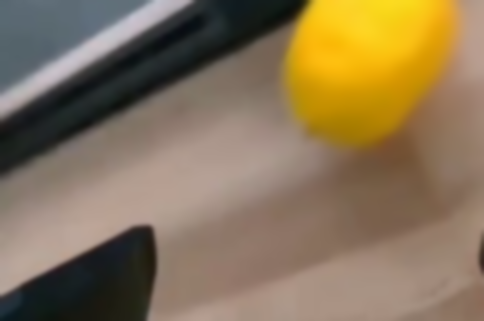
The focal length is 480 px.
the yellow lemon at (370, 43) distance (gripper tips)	6.8 centimetres.
